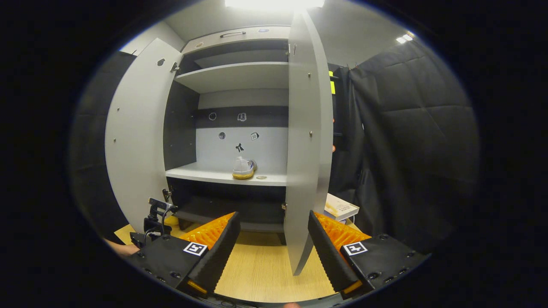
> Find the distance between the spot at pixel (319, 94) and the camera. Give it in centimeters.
14cm
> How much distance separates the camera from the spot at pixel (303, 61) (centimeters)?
19cm
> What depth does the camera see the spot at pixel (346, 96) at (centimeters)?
94cm
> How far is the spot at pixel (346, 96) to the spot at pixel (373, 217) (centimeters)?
111cm
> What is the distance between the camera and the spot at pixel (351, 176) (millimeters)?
984mm
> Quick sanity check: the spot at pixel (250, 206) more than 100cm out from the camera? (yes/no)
no
